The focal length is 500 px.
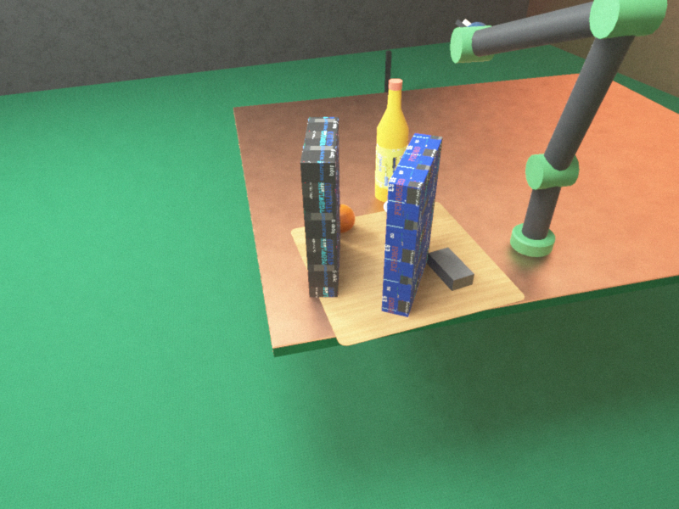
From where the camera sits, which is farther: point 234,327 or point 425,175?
point 234,327

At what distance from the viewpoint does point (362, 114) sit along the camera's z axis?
1752 millimetres

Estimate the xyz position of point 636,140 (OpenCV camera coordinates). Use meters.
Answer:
(0.927, -0.356, 1.560)

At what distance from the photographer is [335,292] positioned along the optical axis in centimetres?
100.2

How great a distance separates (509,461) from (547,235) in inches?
26.41

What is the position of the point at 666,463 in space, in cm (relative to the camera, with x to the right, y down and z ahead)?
(89.6, 57.3, 137.2)

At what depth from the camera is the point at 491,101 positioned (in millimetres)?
1829

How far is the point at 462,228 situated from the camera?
119.6cm

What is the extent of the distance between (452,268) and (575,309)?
104.6 cm

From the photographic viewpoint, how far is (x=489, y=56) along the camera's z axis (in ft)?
3.541

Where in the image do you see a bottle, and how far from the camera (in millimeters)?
(390, 140), 1188 millimeters

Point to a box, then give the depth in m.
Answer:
(322,204), 0.876 m

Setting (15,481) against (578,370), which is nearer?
(15,481)

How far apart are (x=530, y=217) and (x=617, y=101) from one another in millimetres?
1059

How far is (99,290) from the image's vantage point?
1963mm

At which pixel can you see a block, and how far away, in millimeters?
(450, 269), 1032 millimeters

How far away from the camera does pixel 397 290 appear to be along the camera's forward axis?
0.932 m

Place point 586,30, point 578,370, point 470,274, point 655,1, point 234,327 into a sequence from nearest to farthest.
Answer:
point 655,1 < point 586,30 < point 470,274 < point 578,370 < point 234,327

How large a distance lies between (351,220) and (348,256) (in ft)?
0.309

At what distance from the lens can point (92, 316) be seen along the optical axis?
1.849 m
